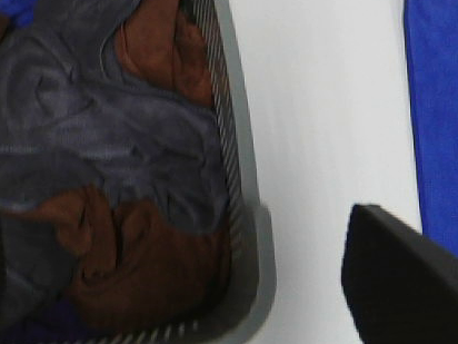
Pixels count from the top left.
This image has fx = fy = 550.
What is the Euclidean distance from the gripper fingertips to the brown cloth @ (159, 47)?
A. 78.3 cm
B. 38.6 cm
B
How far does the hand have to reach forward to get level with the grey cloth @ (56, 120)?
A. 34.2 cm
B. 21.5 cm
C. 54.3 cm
A
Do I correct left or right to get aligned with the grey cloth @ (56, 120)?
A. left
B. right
A
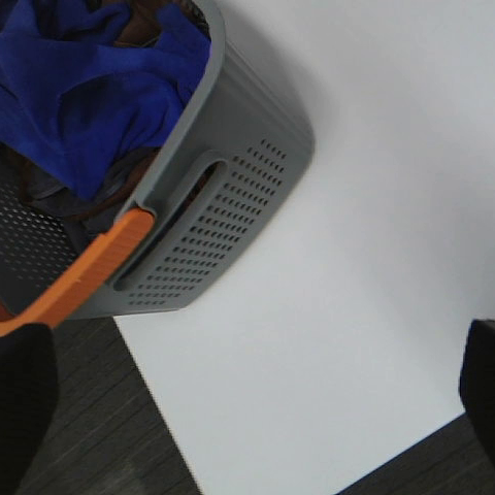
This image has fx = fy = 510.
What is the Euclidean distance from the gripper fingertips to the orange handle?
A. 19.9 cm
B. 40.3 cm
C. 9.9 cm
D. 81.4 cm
A
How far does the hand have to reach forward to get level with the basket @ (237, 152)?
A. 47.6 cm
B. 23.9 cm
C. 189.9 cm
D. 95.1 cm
B
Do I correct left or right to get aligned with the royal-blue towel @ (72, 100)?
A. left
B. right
A
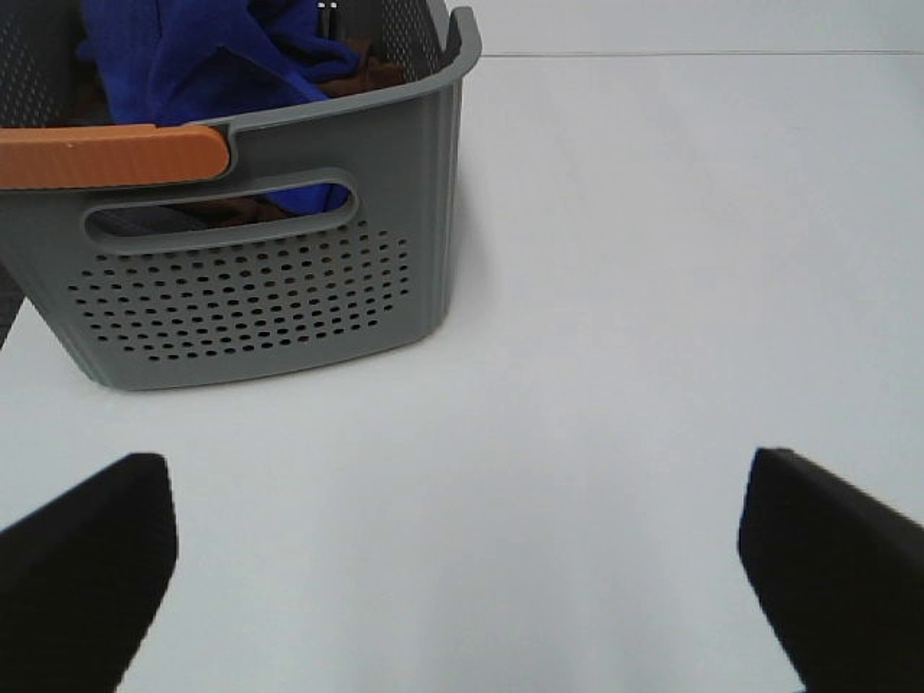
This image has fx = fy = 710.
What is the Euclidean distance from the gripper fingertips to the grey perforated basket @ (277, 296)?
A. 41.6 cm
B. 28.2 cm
B
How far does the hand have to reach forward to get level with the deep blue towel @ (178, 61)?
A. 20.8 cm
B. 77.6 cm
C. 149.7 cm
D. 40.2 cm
D
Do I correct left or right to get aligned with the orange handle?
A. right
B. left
B
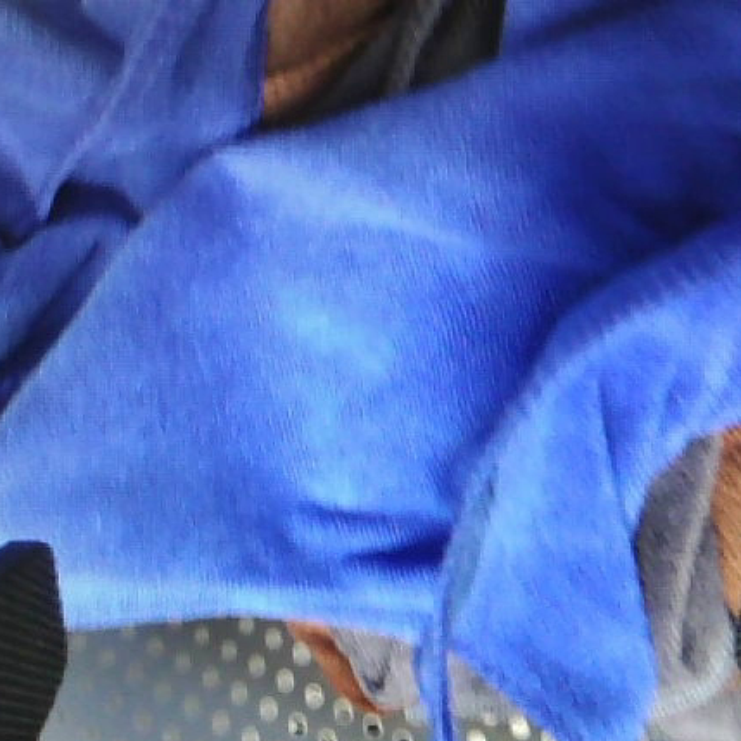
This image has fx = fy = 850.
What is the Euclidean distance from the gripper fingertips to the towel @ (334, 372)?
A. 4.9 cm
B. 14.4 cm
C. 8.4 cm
C
